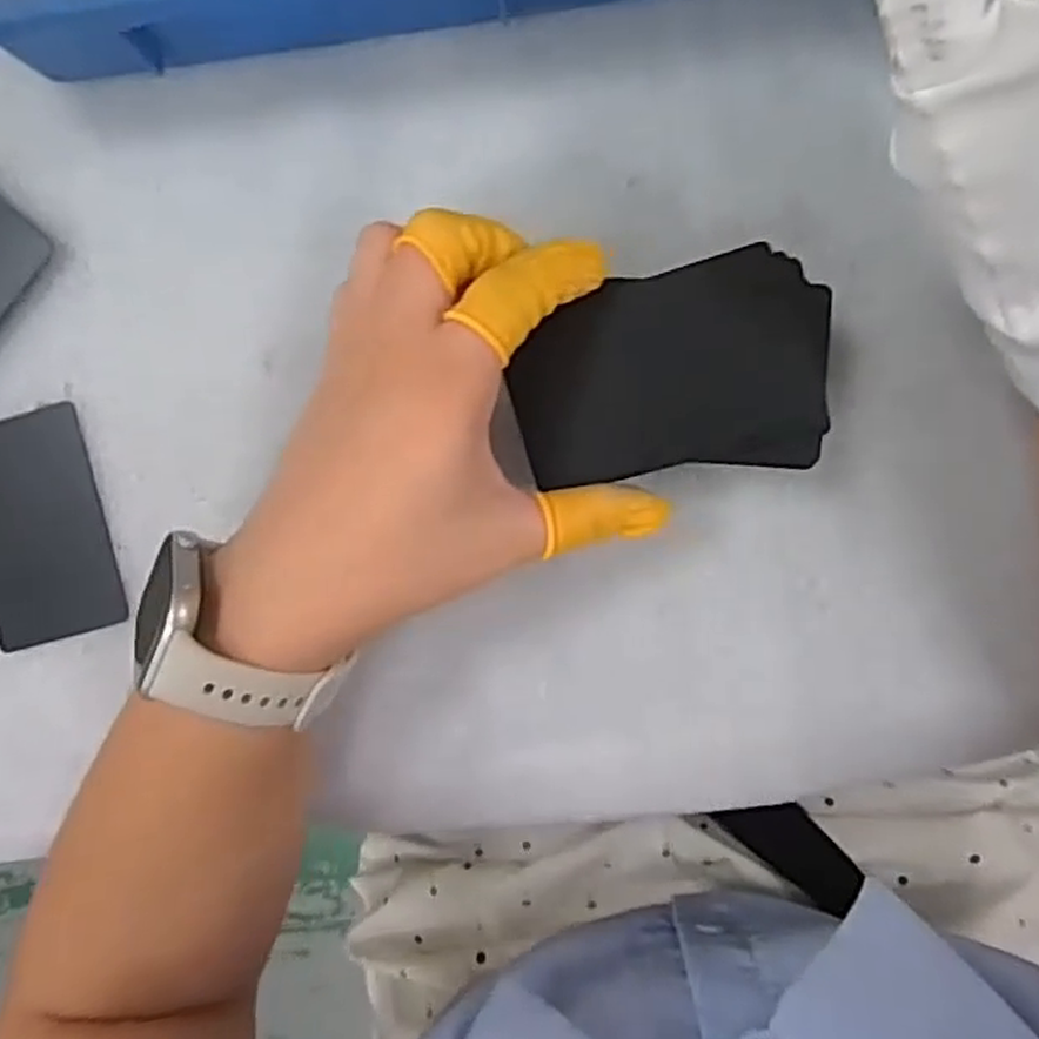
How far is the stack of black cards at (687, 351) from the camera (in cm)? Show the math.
Edges: (507, 365), (828, 365)
Actual size ≈ 9.7 cm
Size in the image = 828 - 507 = 321 px
Focal length ≈ 880 px
Depth = focal length × actual size / size in the image = 880 × 9.7 / 321 = 26.6 cm
